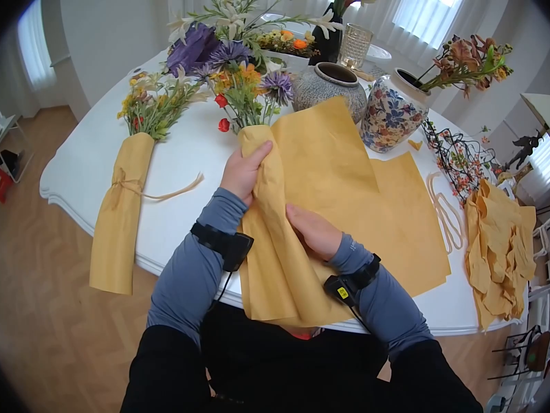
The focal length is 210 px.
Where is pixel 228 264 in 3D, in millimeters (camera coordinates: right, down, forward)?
(-80, 98, 348)

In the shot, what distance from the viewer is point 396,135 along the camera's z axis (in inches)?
19.59

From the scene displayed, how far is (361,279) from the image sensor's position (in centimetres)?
33.7

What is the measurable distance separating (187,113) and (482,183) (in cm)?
113.7

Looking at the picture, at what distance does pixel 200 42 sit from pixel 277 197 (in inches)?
30.31

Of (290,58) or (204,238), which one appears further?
(290,58)

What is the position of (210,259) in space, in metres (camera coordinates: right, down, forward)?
(-0.108, 0.087, 0.332)

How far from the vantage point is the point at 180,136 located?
1.755 ft

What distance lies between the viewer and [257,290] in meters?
0.340

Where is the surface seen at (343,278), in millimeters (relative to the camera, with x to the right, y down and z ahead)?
(122, 129, 348)

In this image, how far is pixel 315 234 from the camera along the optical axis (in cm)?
33.8

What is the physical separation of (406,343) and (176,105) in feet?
2.722

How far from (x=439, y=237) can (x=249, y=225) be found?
49.0 centimetres

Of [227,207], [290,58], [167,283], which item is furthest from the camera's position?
[290,58]

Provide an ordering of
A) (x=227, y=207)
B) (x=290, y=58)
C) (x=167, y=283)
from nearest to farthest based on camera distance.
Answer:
(x=167, y=283), (x=227, y=207), (x=290, y=58)

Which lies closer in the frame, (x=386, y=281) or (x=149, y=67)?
(x=386, y=281)

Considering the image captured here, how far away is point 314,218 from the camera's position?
353 mm

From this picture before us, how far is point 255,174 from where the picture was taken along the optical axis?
38.0 centimetres

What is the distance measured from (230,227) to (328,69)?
1.451 ft

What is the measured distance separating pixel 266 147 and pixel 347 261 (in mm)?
248

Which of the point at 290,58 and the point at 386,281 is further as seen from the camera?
the point at 290,58

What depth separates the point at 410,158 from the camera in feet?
1.758

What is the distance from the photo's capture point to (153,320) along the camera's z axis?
26.2 centimetres
